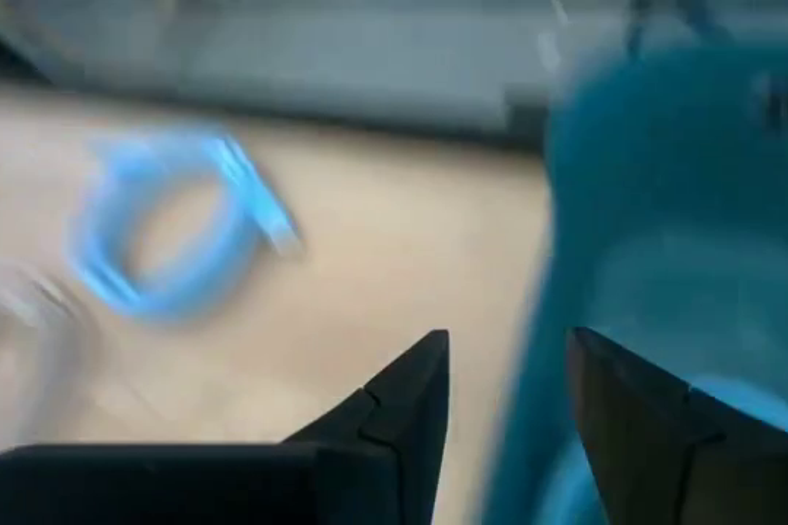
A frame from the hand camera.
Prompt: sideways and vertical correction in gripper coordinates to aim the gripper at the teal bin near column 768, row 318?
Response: 13 cm right, then 4 cm down

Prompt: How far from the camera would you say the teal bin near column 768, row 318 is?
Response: about 22 cm

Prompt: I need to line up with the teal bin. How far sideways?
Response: 13 cm right

